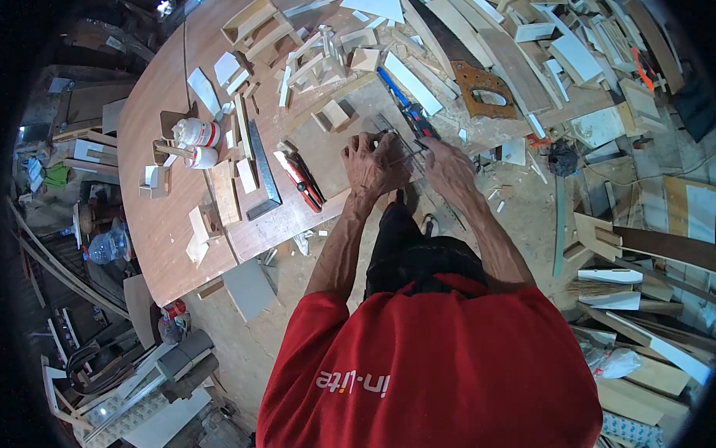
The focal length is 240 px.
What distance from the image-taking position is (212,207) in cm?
63.0

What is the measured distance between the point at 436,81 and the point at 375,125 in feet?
0.582

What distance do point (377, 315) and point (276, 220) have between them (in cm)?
39.5

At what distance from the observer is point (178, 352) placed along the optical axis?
4.995 ft

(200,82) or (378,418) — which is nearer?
(378,418)

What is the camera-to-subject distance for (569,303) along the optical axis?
1.095 meters

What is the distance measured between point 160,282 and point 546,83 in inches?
60.55

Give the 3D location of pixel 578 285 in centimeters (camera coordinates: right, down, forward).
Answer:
(150.2, 40.4, 106.2)

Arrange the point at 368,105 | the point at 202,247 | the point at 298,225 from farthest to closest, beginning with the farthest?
the point at 202,247, the point at 298,225, the point at 368,105

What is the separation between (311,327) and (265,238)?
35.6 centimetres

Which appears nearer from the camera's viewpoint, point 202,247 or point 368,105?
point 368,105

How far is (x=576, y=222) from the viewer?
0.995 meters

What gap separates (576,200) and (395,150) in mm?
1379

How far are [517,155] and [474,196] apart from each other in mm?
984

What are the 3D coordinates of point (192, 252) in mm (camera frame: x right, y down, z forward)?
(-581, 94, 683)

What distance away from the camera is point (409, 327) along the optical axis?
0.823 ft

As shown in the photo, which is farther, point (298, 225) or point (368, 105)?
point (298, 225)

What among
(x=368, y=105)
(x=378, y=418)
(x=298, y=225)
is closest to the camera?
(x=378, y=418)

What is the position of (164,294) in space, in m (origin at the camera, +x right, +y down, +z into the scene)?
(-0.908, 0.314, 0.798)

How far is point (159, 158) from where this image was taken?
0.621m

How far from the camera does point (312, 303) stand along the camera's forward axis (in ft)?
1.173

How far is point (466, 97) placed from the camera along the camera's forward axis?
39.8 cm

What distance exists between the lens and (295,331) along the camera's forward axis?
1.018ft
